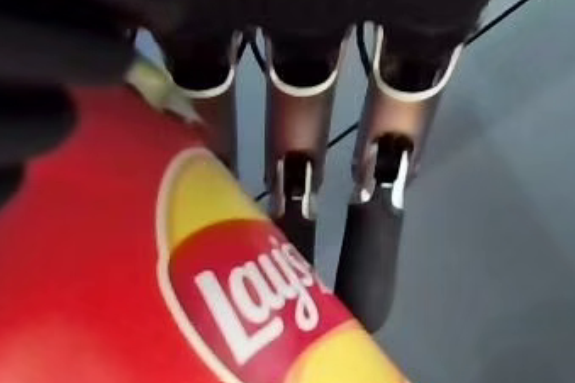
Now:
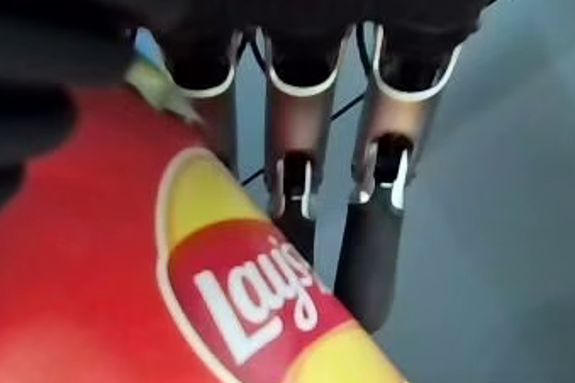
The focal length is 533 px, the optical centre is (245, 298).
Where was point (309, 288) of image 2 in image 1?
on the gripper
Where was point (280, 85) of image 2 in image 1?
on the gripper
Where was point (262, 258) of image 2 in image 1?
on the gripper
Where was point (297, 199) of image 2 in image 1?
on the gripper
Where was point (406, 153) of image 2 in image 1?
on the gripper
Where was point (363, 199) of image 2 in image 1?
on the gripper
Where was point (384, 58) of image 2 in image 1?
on the gripper
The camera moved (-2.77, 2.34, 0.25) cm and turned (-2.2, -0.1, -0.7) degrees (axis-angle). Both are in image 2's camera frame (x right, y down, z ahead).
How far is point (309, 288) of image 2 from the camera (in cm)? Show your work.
Same point in image 1: it moves with the camera, so can't triangulate
Depth ≈ 8.9 cm
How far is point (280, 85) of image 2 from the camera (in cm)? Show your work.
Same point in image 1: it moves with the camera, so can't triangulate
Depth ≈ 12.1 cm
